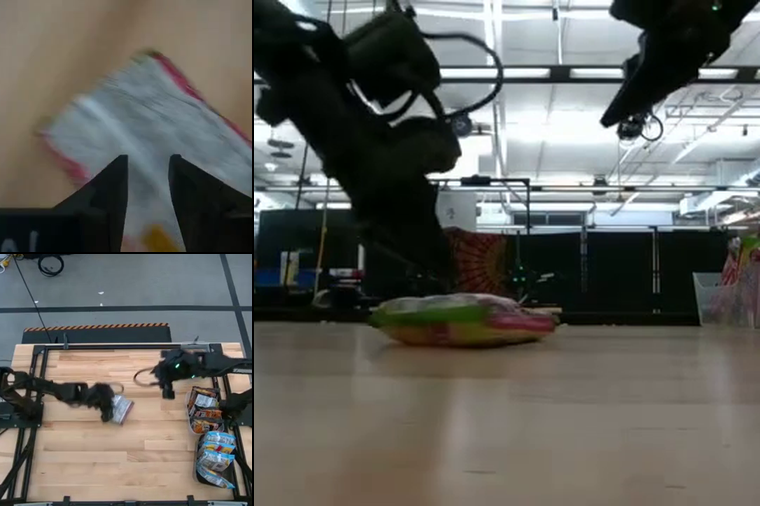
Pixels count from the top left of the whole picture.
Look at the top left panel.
Centering the tool tip on the packet at pixel <161, 151> calls for a sideways translation of 10 mm right.
Moving straight along its axis, the tool tip reaches the level of the packet at pixel <161, 151> after 38 mm.
